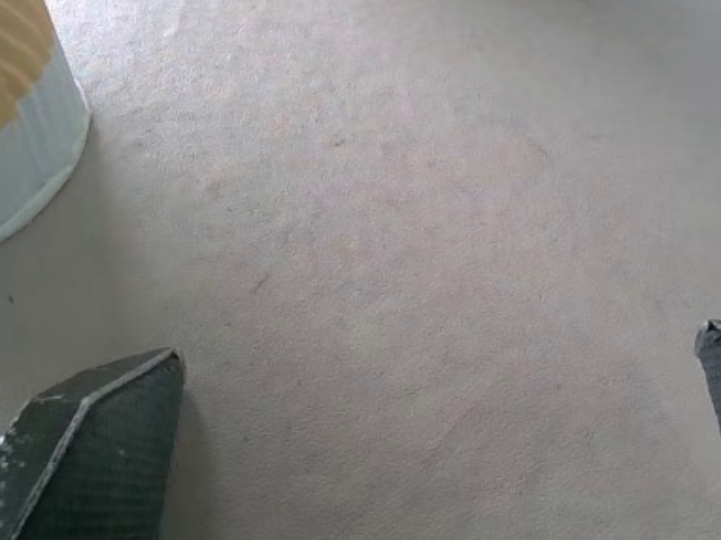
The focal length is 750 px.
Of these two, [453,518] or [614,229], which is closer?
[453,518]

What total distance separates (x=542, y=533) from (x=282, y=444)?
3.8cm

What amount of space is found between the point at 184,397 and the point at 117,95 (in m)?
0.064

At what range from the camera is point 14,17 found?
108mm

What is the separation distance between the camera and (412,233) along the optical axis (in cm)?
13.1

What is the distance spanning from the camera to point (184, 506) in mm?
96

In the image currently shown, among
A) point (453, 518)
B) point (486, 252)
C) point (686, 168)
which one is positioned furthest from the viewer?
point (686, 168)

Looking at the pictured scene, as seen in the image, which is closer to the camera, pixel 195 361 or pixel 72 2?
pixel 195 361

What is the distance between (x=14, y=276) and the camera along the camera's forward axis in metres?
0.113

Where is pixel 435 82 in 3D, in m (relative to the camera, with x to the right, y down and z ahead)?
(0.015, -0.039, 0.158)

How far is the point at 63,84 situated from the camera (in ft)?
0.404

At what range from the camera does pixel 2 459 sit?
6.6 centimetres

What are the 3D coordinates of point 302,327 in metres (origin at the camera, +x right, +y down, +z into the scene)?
(-0.009, 0.009, 0.116)

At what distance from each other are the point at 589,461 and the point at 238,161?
0.078m

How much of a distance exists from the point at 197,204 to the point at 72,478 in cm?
6.7

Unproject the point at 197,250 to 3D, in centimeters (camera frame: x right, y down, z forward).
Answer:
(-2.6, -0.3, 12.1)

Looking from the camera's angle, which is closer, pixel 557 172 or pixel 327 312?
pixel 327 312

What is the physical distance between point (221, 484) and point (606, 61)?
130mm

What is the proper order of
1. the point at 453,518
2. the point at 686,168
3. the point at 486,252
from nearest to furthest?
the point at 453,518
the point at 486,252
the point at 686,168

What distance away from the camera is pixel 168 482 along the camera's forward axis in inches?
3.85

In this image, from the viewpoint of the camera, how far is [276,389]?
108 millimetres

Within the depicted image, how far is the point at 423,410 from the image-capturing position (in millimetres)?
110
